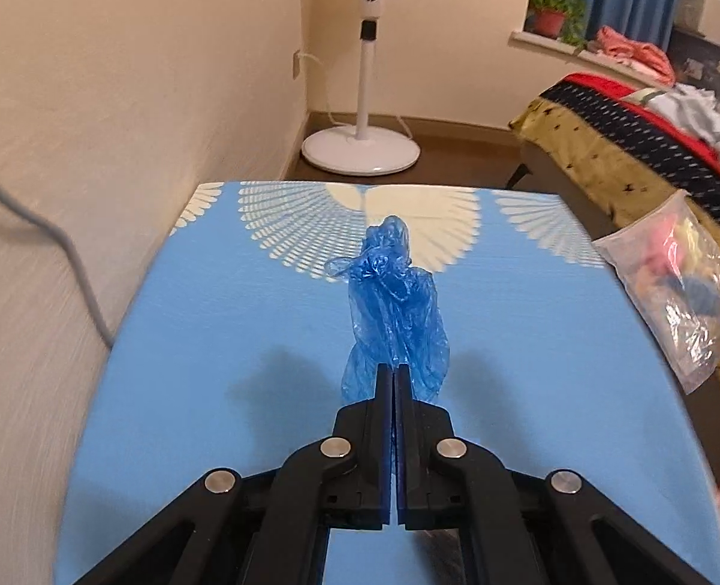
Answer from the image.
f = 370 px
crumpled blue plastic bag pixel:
(394, 305)
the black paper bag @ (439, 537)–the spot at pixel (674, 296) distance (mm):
not in frame
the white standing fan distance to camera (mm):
919
